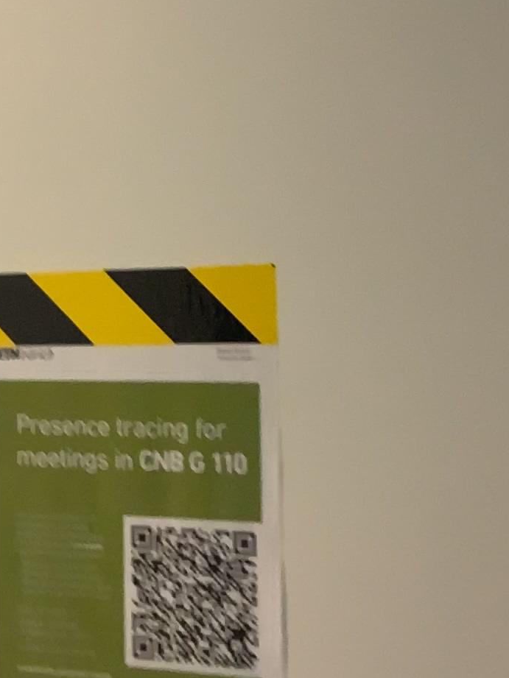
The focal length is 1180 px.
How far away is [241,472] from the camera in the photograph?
743 millimetres

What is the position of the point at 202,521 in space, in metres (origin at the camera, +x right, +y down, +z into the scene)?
(-0.03, 0.11, 0.75)

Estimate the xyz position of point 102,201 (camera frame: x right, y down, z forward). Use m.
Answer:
(-0.10, -0.09, 0.76)

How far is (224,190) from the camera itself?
0.74 m

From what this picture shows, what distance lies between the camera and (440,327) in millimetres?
698

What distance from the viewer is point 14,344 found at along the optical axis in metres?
0.78

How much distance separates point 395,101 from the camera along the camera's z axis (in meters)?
0.70

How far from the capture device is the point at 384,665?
718mm

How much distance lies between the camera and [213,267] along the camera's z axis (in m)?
0.74

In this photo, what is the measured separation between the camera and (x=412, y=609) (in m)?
0.71

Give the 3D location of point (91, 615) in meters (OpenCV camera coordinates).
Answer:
(-0.11, 0.18, 0.78)

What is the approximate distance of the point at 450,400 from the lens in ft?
2.29
